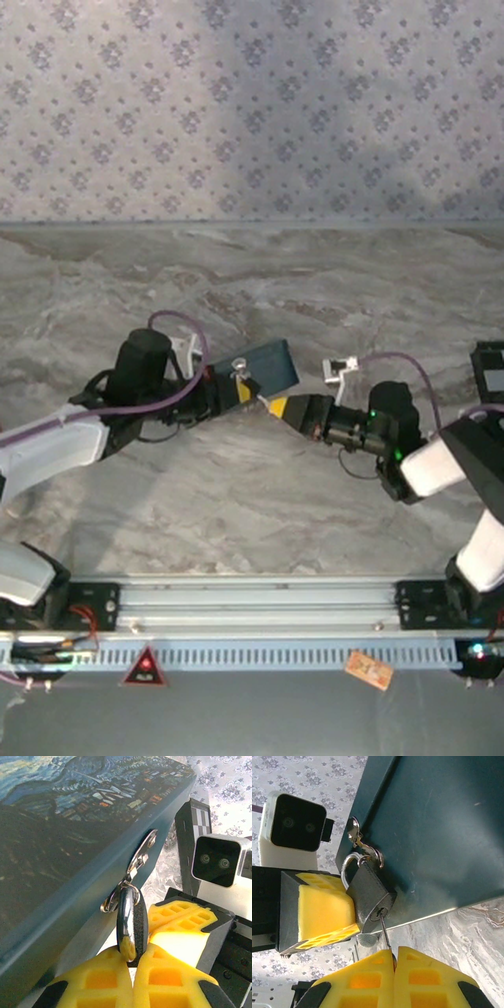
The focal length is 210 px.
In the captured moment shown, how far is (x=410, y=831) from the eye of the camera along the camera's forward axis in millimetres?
91

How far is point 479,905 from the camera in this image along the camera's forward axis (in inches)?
7.90

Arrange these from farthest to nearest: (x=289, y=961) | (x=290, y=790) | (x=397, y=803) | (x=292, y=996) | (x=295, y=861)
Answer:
(x=289, y=961) → (x=290, y=790) → (x=292, y=996) → (x=295, y=861) → (x=397, y=803)

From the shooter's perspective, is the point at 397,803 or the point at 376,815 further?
the point at 376,815

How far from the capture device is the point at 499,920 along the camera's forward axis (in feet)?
0.563

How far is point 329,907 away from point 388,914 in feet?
0.116

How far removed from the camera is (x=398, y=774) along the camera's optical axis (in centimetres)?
8.8

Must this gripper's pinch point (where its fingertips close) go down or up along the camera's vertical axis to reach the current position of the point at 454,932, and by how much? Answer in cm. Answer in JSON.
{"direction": "down", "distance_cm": 2.2}

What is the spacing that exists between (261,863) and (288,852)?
2.4cm

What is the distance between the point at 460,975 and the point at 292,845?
162 mm

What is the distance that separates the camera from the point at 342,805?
2.275 ft

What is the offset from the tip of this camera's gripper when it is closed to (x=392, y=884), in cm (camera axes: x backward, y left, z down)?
(-2.2, -0.1, -3.4)

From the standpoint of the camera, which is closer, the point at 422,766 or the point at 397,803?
the point at 422,766

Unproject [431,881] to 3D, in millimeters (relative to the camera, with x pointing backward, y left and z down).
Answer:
(-84, -22, 0)

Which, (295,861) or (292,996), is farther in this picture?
(292,996)

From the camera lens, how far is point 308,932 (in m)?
0.125

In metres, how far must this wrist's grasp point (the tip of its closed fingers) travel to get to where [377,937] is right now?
0.410

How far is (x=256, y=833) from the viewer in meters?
0.654

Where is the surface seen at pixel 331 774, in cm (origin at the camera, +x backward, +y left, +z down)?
(-67.8, 15.3, -35.1)

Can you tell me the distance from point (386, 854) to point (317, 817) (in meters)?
0.098

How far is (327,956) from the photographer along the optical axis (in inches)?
29.05

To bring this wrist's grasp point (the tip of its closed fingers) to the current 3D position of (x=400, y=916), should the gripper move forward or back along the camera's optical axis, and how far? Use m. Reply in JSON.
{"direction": "forward", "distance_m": 0.021}

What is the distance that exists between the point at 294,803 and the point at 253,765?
630mm

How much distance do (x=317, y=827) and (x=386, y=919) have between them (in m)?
0.109

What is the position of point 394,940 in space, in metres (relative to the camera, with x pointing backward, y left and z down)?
(-0.394, -0.032, 0.113)

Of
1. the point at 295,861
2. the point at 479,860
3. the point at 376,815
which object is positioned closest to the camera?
the point at 479,860

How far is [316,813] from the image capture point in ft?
0.594
